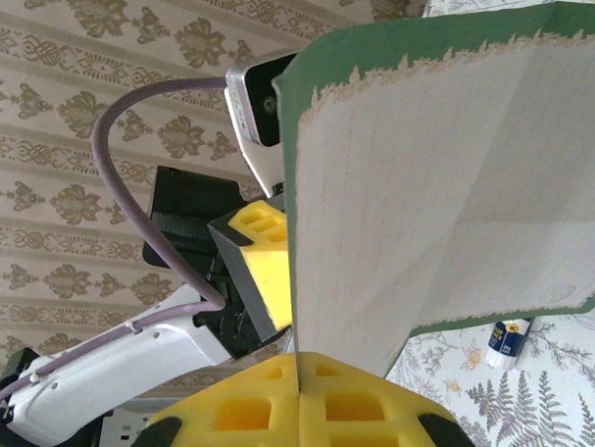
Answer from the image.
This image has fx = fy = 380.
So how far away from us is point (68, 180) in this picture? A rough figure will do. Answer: 23 inches
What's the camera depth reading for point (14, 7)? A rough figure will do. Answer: 19 inches
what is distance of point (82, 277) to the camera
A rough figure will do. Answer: 25 inches
